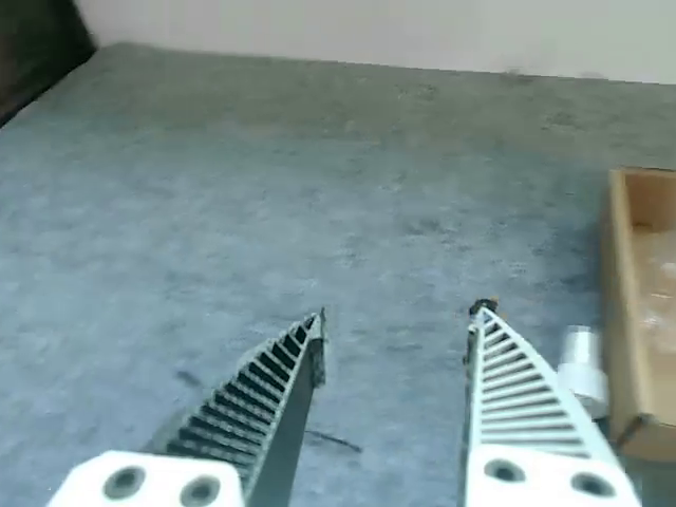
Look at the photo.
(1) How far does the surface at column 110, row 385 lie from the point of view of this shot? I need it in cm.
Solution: It's about 26.5 cm away.
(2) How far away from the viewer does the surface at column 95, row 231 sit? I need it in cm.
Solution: Maybe 34.7 cm.
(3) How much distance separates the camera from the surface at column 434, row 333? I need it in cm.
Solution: I'd say 26.4 cm.
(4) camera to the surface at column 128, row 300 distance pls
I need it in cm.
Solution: Close to 30.3 cm.
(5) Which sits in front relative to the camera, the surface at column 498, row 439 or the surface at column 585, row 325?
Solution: The surface at column 498, row 439 is the nearer one.
